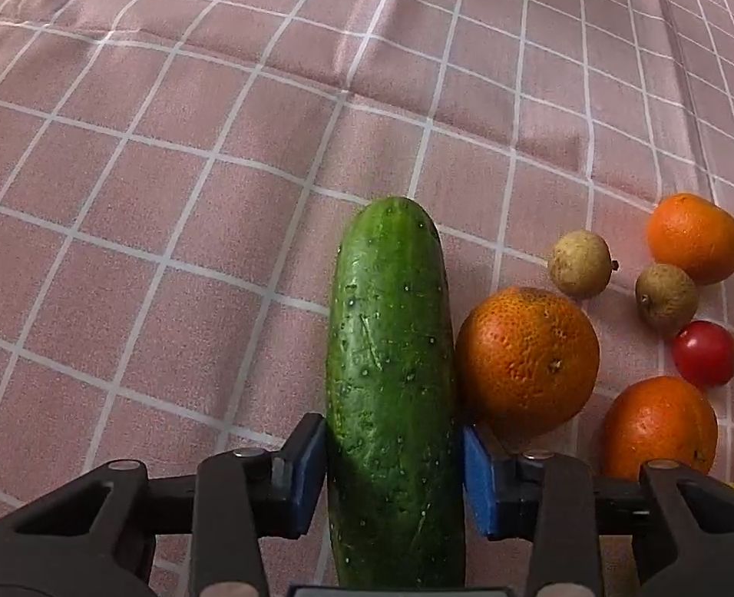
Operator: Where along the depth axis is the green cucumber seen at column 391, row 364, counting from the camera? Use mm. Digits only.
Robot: 139
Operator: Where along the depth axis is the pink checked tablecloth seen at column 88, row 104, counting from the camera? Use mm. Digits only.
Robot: 208
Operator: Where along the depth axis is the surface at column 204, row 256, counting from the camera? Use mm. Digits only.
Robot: 190
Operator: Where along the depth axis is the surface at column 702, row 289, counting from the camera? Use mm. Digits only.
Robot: 228
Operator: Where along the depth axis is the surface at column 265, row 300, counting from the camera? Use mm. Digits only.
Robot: 188
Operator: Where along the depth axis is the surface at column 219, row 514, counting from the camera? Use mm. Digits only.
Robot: 80
